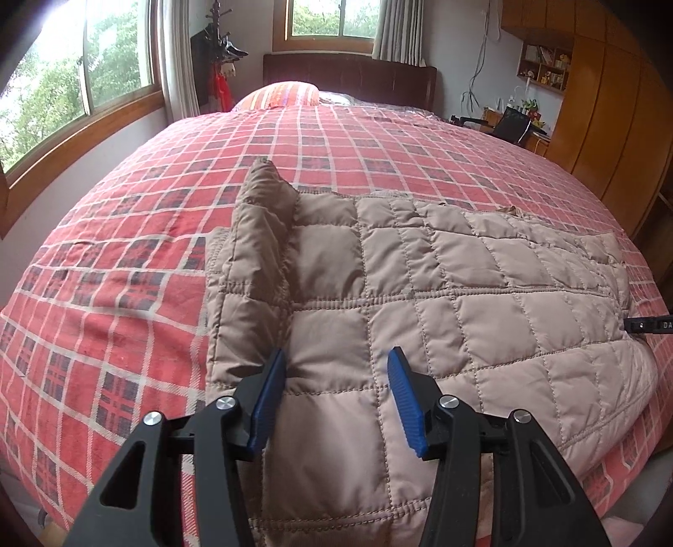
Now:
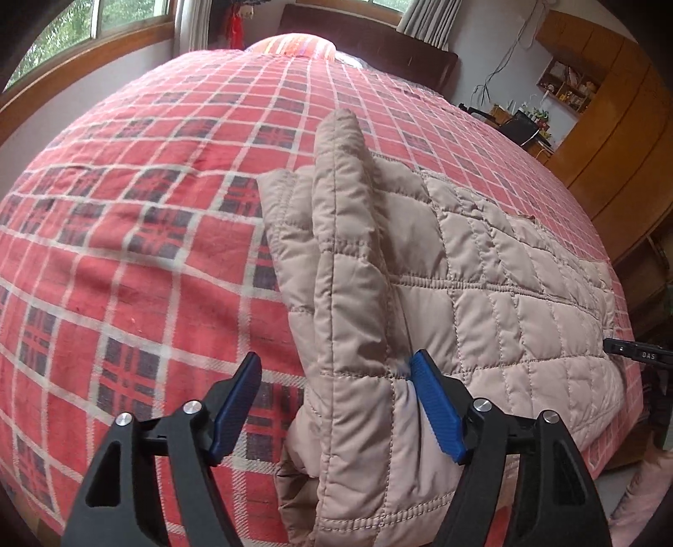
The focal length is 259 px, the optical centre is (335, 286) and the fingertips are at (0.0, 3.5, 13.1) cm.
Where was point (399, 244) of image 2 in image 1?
[305, 273]
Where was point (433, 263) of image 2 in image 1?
[343, 284]
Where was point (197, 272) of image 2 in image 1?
[164, 319]
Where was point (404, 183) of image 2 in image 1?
[324, 213]
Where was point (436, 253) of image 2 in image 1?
[347, 274]
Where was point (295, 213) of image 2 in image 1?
[220, 263]
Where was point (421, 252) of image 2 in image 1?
[329, 276]
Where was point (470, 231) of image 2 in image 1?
[399, 242]
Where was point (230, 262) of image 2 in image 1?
[189, 309]
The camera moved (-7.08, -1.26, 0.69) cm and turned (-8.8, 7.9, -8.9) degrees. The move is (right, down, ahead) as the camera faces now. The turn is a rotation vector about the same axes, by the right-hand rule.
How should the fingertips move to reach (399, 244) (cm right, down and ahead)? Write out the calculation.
Match in image 1: (305, 273)
Lens distortion: small
Corrected for the turn = (305, 273) rotated by (8.8, -7.9, 8.9) degrees = (273, 224)
Shift in x = 273 - 399 = -126 px
Pixels from centre = 273 - 335 = -62 px
Depth = (focal length × move right - pixels from centre × move ahead) / shift = (259 × (-7.08) - (-62) × 0.69) / (-126) = (-1833.72 - (-42.78)) / (-126) = -1790.94 / (-126) = 14.2 cm
Right of the camera = (x - centre x) × depth / focal length = (399 - 335) × 14.2 / 259 = 3.5 cm
Down from the camera = (y - centre y) × depth / focal length = (244 - 286) × 14.2 / 259 = -2.3 cm
From the fingertips = (right, down, depth) - fingertips = (3.5, -2.3, 14.2) - (0.0, 3.5, 13.1) = (3.5, -5.8, 1.1) cm
Between the fingers? no
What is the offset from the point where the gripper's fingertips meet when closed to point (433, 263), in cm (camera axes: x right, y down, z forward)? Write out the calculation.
Match in image 1: (343, 284)
Lens distortion: small
Corrected for the turn = (343, 284) rotated by (8.8, -7.9, 8.9) degrees = (310, 242)
Shift in x = 310 - 433 = -123 px
Pixels from centre = 310 - 335 = -25 px
Depth = (focal length × move right - pixels from centre × move ahead) / shift = (259 × (-7.08) - (-25) × 0.69) / (-123) = (-1833.72 - (-17.25)) / (-123) = -1816.47 / (-123) = 14.8 cm
Right of the camera ≈ 5.8 cm
Down from the camera ≈ -1.4 cm
From the fingertips = (right, down, depth) - fingertips = (5.8, -1.4, 14.8) - (0.0, 3.5, 13.1) = (5.8, -4.9, 1.7) cm
Between the fingers? no
